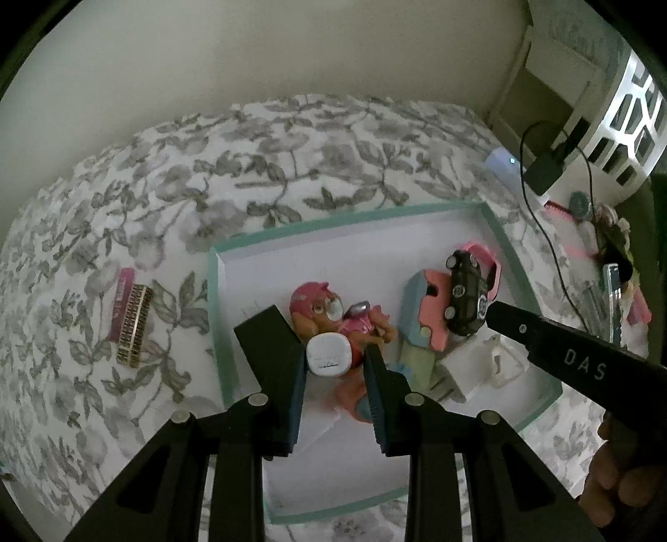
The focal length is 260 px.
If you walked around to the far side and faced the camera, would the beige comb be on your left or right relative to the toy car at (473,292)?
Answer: Right
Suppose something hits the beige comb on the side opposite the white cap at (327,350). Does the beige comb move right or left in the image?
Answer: Right
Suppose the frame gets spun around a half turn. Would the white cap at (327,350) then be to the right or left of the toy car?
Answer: Right
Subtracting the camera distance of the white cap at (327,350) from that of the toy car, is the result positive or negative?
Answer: Positive
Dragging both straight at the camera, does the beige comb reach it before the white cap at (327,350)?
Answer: No
